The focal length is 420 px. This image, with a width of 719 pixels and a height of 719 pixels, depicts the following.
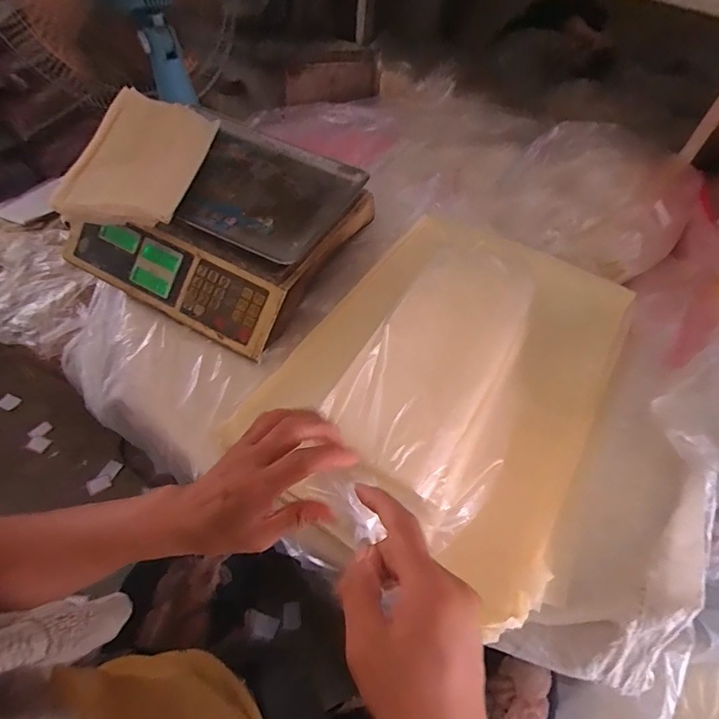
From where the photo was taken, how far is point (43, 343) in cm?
61.0

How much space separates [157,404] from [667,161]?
868mm

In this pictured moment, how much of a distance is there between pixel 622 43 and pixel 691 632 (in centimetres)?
136.6

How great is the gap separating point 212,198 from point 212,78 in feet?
1.590

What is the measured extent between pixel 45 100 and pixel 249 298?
56.96 inches

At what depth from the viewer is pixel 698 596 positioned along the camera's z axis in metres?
0.353

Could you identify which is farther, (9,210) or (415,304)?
(9,210)

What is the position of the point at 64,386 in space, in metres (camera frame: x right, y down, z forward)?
(-0.746, 0.069, 1.065)

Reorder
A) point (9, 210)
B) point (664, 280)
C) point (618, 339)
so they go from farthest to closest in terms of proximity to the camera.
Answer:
1. point (9, 210)
2. point (664, 280)
3. point (618, 339)

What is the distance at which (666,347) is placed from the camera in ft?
1.733

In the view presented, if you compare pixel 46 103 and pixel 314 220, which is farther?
pixel 46 103

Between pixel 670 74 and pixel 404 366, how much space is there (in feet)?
3.613

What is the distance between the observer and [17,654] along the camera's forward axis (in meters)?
0.187

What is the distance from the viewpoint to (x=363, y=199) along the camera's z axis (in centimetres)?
64.3

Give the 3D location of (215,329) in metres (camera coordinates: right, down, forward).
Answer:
(-0.186, -0.039, 0.545)

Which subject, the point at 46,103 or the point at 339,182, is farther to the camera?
the point at 46,103

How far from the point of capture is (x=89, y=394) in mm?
570

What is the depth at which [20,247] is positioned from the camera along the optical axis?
73.6 cm

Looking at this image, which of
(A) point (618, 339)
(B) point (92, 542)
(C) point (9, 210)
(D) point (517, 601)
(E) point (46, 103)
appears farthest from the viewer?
(E) point (46, 103)

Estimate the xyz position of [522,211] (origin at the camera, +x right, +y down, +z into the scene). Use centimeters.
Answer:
(26.8, -24.4, 69.4)

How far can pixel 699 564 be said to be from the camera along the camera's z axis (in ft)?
1.188

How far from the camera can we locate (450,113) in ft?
2.885

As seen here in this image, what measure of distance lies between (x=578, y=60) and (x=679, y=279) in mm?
1090
